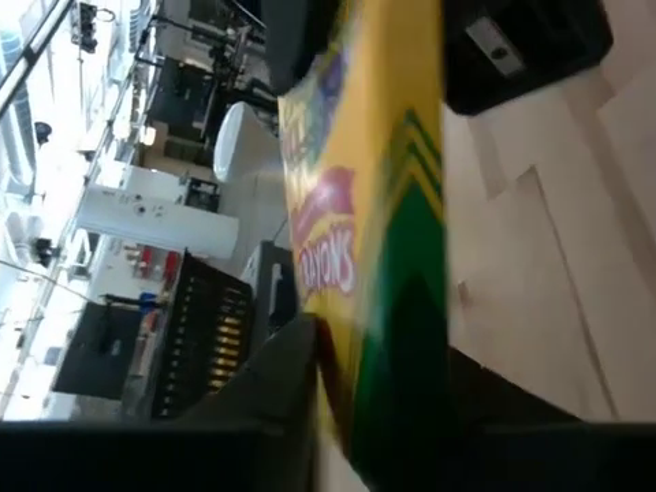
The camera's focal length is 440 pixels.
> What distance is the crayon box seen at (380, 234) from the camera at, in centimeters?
approximately 6.1 centimeters
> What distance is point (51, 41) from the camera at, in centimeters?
approximately 386.9 centimeters
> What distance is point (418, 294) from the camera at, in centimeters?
approximately 6.1 centimeters
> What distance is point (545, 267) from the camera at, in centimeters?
approximately 25.8 centimeters
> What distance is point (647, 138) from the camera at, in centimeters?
approximately 22.0 centimeters
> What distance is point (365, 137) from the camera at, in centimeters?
approximately 6.6 centimeters
